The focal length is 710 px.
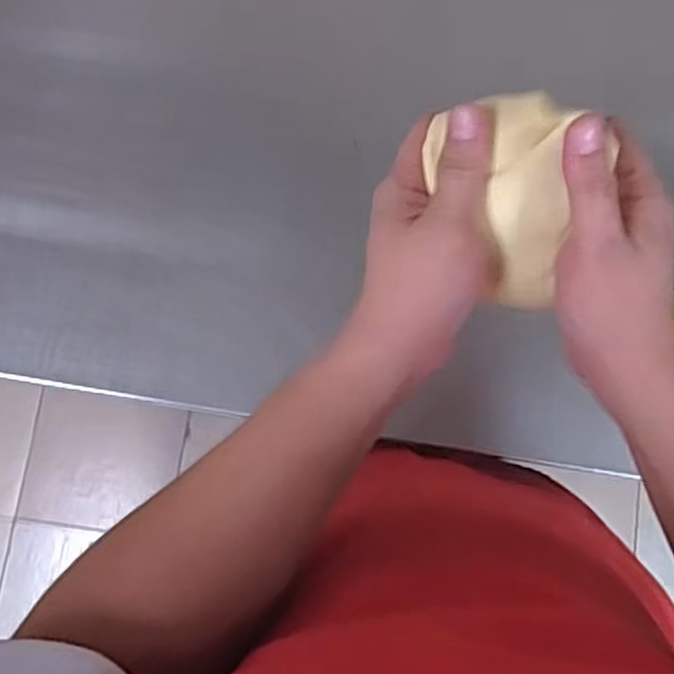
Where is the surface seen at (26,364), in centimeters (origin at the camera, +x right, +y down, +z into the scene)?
(-26.5, 2.2, 60.9)

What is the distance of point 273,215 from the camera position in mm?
637

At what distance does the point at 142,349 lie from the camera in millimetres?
606

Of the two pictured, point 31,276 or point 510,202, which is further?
point 31,276

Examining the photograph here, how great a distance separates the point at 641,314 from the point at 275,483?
18.7 cm

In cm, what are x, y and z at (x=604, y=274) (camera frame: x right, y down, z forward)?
(12.3, -2.9, 32.3)

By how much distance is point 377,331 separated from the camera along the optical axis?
0.353m

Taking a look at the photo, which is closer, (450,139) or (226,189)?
(450,139)

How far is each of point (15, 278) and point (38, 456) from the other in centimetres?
90.3

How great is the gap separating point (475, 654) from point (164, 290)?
0.447m

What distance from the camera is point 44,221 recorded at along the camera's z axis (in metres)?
0.628

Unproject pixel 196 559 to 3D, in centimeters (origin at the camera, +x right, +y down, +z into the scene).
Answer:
(-6.1, 9.6, 31.4)

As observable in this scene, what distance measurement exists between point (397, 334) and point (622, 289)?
0.352 feet

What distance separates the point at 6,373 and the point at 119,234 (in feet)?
0.506

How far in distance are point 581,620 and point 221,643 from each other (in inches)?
6.06

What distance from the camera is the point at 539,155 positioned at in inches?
13.59

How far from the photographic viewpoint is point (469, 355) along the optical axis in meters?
0.622

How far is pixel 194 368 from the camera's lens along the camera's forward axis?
60.5cm

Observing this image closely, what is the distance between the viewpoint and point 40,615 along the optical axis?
1.090ft

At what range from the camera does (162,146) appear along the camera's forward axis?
0.627 meters
